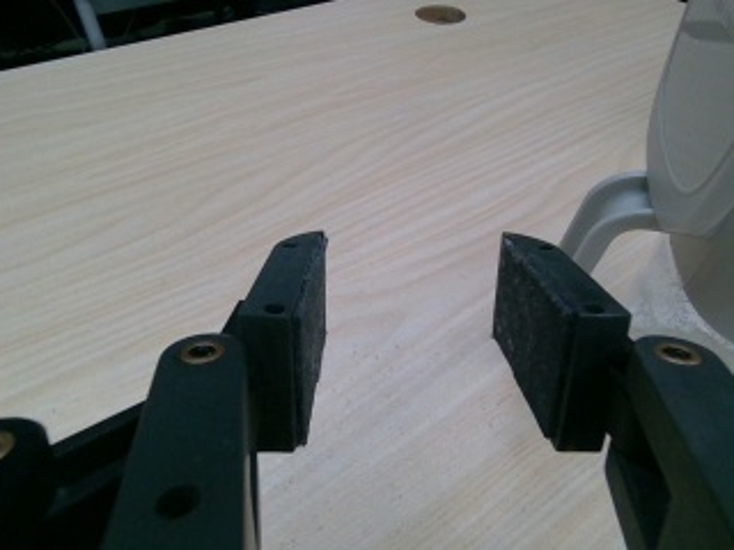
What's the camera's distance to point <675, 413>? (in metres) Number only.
0.060
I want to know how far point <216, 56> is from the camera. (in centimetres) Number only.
41.0
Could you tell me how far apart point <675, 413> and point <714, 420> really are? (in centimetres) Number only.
0.4
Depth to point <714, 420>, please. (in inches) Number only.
2.3
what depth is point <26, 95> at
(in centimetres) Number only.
36.3
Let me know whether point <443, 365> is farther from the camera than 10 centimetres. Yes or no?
Yes
